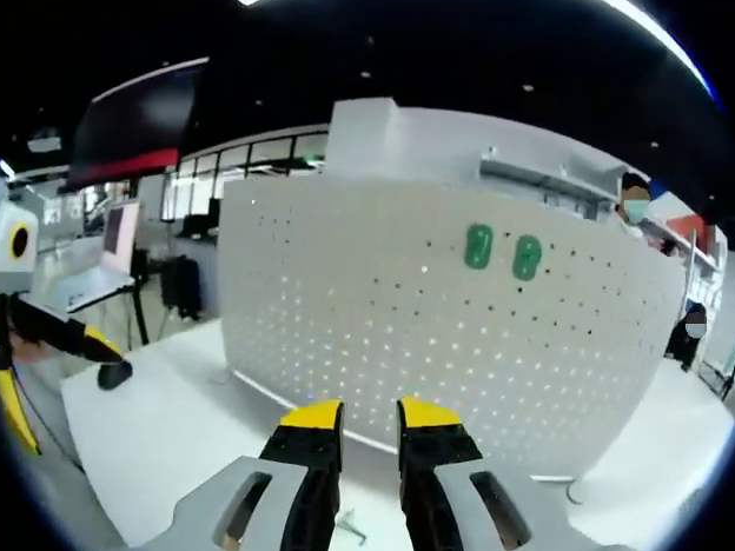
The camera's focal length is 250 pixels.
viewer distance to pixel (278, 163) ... 146.6 in.
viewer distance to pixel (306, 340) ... 13.0 in.
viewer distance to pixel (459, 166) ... 95.1 in.
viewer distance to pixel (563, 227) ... 7.5 in.
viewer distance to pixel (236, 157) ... 157.4 in.
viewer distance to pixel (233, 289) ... 14.9 in.
